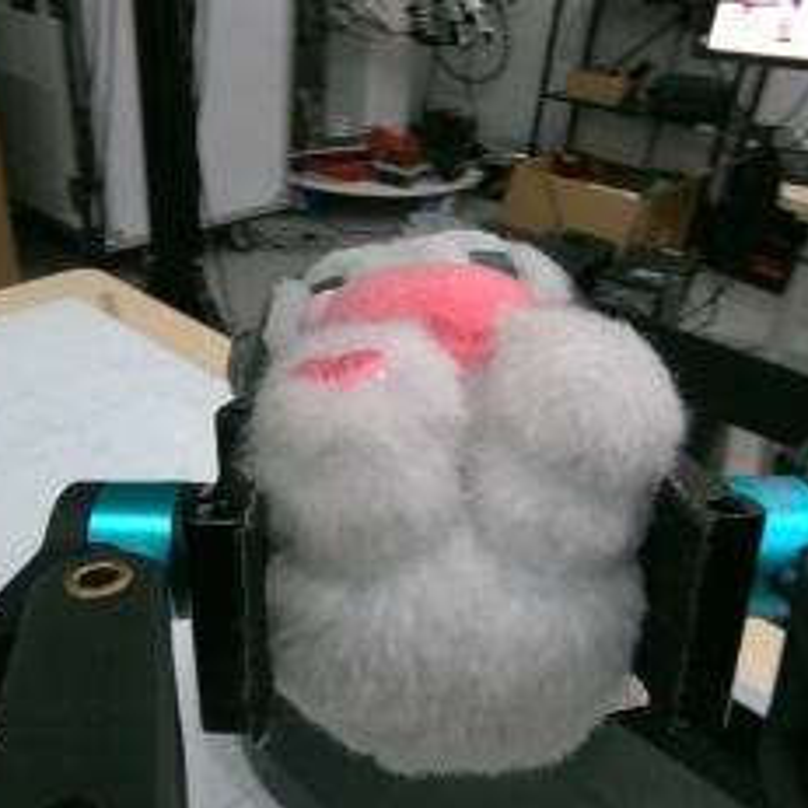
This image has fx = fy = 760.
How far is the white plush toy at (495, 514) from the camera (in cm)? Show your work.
True size ~ 4.5 cm
Edge pixels: (242, 459), (638, 546)
Size in the image = sqrt((638 - 242)**2 + (546 - 459)**2) = 405 px
Distance from the camera = focal length * true size / size in the image = 760 * 4.5 / 405 = 8.4 cm
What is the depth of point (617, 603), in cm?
8.5
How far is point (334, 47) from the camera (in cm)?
296.2
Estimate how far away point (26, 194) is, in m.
2.367
